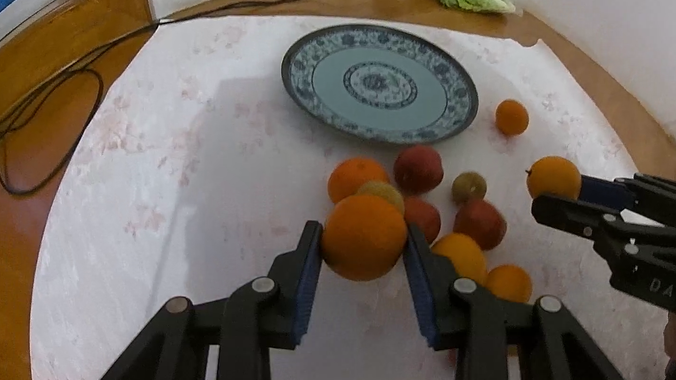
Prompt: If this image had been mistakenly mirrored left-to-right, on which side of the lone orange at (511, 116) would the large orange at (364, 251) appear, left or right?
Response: right

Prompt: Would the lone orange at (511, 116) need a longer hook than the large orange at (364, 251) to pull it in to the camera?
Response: yes

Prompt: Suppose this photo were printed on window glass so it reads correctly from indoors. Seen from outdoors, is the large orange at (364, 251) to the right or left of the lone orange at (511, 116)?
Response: right

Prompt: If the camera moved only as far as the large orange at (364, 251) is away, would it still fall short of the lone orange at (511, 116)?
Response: yes

